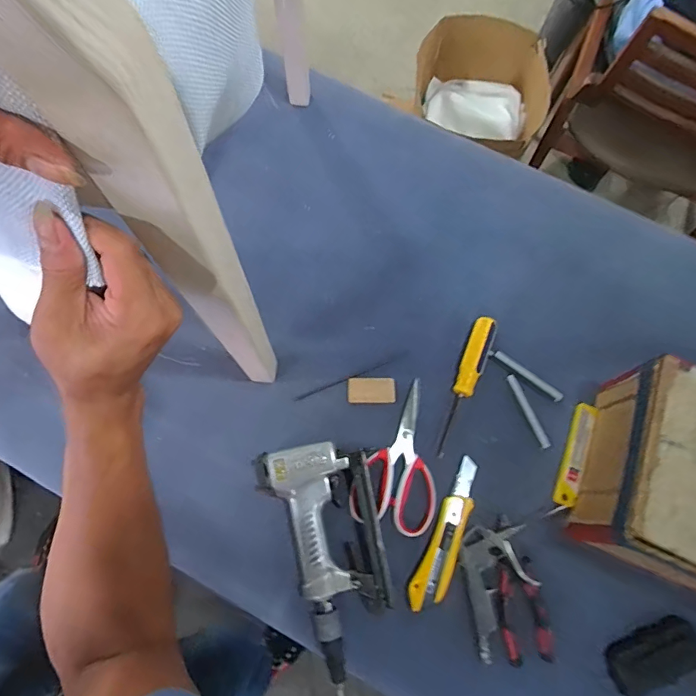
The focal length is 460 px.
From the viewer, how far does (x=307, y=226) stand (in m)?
0.690

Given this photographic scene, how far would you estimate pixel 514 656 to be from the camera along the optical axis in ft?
1.654

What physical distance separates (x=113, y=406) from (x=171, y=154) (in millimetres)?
159

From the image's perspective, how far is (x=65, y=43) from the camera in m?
0.151

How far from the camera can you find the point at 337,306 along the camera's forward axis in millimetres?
635

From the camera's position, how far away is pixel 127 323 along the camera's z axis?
0.249 meters

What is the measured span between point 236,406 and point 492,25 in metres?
1.363

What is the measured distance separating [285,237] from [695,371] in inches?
21.31

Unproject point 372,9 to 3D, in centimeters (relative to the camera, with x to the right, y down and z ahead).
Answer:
(11.3, -155.3, 208.6)

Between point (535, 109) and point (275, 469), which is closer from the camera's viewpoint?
point (275, 469)

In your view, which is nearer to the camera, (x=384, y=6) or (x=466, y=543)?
(x=466, y=543)

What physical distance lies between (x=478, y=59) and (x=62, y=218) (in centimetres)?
152.9

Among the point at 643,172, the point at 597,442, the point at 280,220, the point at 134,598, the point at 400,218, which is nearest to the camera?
the point at 134,598

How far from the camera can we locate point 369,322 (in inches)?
25.02

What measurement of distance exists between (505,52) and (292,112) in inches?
36.23

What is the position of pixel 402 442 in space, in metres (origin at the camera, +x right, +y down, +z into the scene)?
(0.070, 0.121, 0.584)

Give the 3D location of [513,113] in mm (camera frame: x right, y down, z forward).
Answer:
(487, -688, 1337)

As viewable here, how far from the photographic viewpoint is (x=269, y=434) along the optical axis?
0.586 meters

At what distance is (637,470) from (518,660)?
0.246m

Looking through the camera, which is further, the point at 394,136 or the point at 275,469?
the point at 394,136

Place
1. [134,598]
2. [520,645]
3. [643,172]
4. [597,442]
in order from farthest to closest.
[643,172]
[597,442]
[520,645]
[134,598]

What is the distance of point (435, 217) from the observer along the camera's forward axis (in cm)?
76.0

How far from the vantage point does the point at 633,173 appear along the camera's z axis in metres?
1.335
